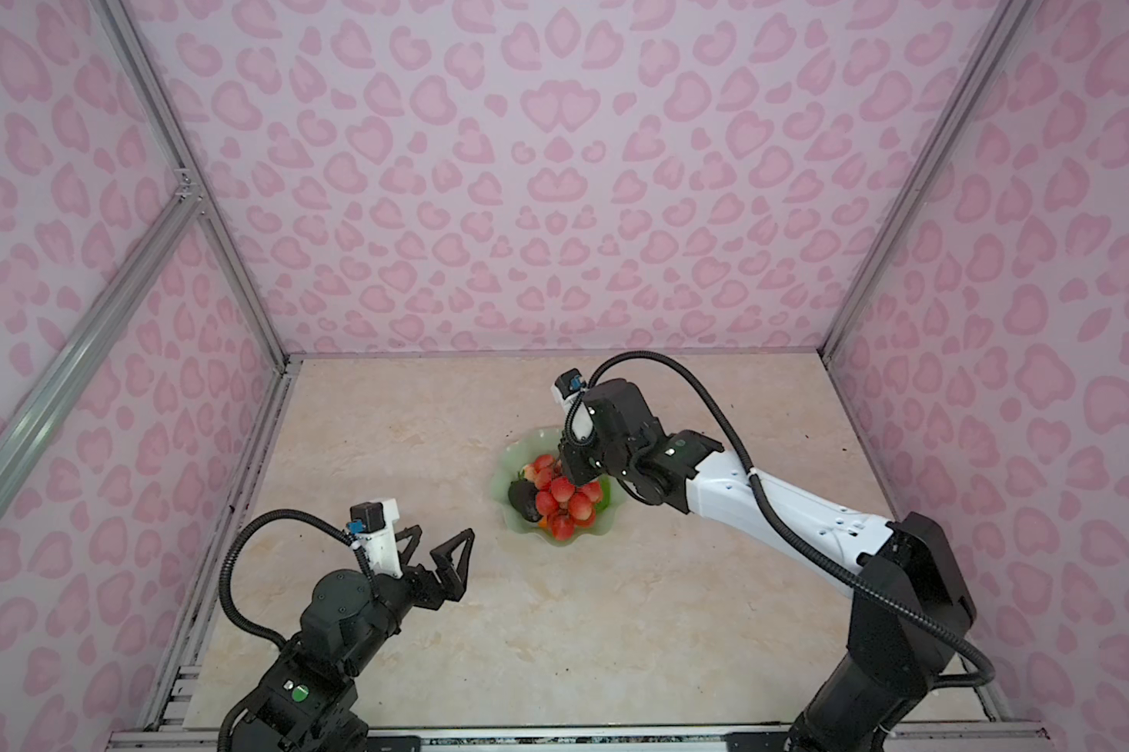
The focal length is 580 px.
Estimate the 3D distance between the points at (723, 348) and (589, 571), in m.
0.620
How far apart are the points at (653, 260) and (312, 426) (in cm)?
73.6
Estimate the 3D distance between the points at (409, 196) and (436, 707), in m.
0.812
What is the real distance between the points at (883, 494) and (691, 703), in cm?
55.0
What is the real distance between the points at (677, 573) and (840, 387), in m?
0.615
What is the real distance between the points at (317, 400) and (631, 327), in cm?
67.1
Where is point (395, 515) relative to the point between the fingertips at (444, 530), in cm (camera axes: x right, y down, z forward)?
-4.5, -3.7, -8.7
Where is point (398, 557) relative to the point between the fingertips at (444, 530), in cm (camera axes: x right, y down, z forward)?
-3.9, 0.9, -10.0
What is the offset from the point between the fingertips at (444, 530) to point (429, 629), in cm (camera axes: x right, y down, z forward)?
-3.7, 17.2, 10.6
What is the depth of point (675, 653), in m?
0.843
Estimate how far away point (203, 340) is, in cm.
101.5
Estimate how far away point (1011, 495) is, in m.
0.836
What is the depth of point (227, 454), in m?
1.092
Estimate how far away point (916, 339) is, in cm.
101.6
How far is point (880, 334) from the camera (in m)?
1.113
